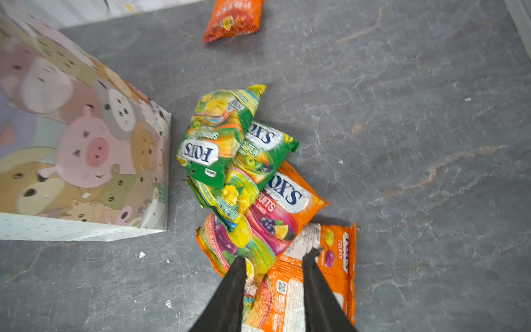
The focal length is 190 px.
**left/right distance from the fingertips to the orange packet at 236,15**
left 6.6 centimeters

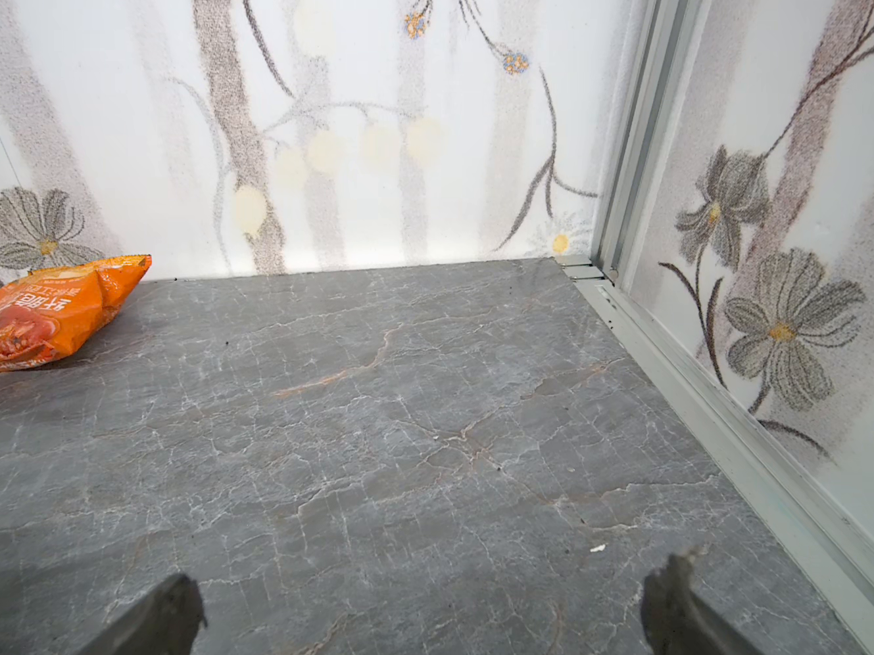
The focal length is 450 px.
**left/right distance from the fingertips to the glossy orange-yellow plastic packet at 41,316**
left 27.2 centimeters

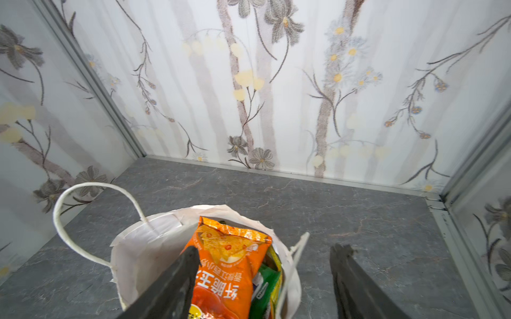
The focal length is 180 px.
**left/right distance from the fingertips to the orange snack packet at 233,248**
left 3.5 centimeters

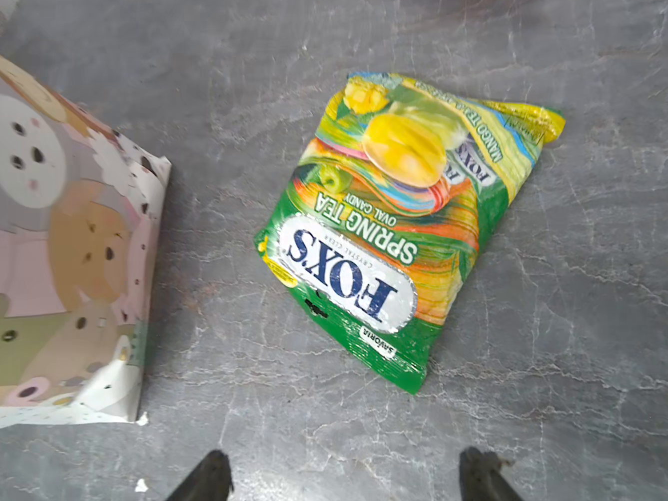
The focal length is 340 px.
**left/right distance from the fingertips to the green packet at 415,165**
right 4.2 centimeters

